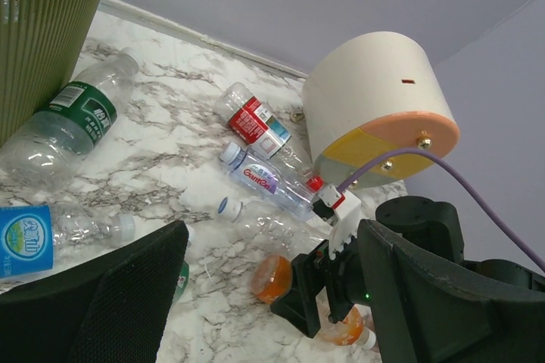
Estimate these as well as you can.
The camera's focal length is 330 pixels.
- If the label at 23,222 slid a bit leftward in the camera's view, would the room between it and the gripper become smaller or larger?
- Larger.
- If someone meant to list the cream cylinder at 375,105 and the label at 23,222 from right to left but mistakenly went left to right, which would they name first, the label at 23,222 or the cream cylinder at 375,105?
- The label.
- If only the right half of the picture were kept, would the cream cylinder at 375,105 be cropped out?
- No.
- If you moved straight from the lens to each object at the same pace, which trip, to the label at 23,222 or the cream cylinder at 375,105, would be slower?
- The cream cylinder.
